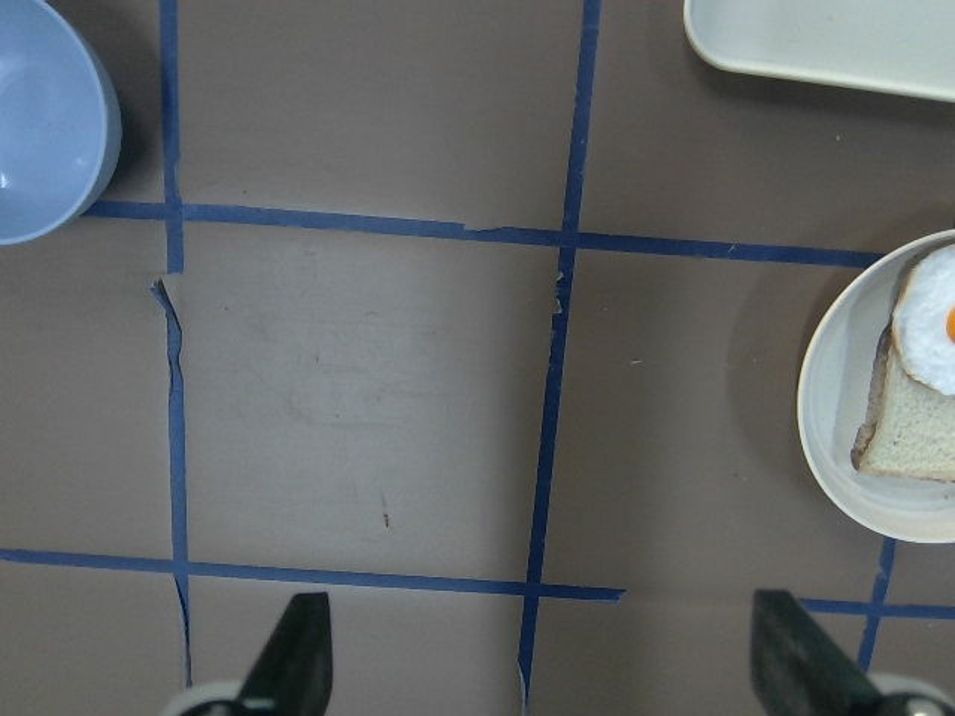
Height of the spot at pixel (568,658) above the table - 0.0cm
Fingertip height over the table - 28.7cm
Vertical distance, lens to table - 43.1cm
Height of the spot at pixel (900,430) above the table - 2.0cm
